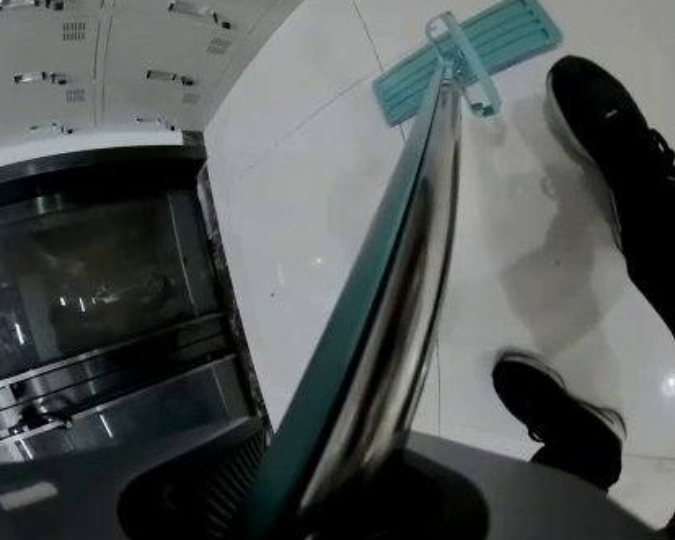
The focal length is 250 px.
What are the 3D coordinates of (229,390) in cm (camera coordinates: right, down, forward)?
(-56.1, 63.1, 110.9)

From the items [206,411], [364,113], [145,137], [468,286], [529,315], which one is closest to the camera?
[529,315]

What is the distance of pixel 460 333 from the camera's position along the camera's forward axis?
432 millimetres

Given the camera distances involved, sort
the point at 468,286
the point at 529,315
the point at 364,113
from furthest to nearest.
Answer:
the point at 364,113
the point at 468,286
the point at 529,315

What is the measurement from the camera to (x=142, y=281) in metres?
0.934

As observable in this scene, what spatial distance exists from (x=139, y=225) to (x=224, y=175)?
497 mm

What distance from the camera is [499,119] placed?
12.99 inches

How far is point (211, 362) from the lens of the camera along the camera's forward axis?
1064 mm

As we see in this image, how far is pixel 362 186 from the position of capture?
1.705 ft

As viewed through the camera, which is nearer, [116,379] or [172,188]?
[116,379]

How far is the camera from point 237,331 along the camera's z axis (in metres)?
1.157

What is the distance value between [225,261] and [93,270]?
2.046 ft

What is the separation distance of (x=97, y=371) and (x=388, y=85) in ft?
4.569

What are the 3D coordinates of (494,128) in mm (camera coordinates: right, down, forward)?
(248, -223, 338)

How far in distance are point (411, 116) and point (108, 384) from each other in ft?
4.599

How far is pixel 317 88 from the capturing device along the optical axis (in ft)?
1.794

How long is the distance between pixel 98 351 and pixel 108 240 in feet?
1.664

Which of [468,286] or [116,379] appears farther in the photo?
[116,379]

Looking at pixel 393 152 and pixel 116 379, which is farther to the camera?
pixel 116 379

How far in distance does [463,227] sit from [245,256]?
2.560 ft

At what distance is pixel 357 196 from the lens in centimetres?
53.4

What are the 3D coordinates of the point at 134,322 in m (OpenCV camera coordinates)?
(-0.928, 0.220, 0.882)

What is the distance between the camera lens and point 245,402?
45.78 inches
